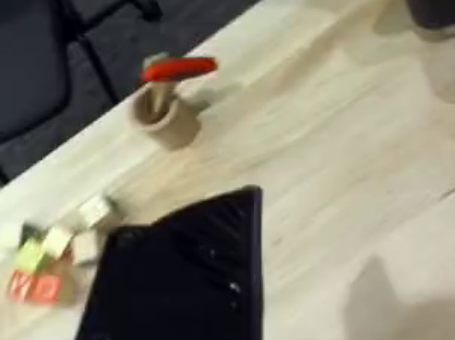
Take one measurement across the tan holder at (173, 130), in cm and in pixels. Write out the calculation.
True span ≈ 7.9 cm
Edges: (135, 92), (193, 139)
Span in pixels = √((193 - 135)² + (139 - 92)²) = 75 px
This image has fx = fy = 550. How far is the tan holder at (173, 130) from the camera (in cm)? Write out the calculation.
Distance from the camera = focal length × true span / span in pixels = 550 × 7.9 / 75 = 57.9 cm
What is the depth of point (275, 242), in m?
0.55
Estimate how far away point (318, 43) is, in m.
0.61
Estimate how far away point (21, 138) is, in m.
1.81
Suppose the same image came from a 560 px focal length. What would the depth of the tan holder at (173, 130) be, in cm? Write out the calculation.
Distance from the camera = focal length × true span / span in pixels = 560 × 7.9 / 75 = 59.0 cm
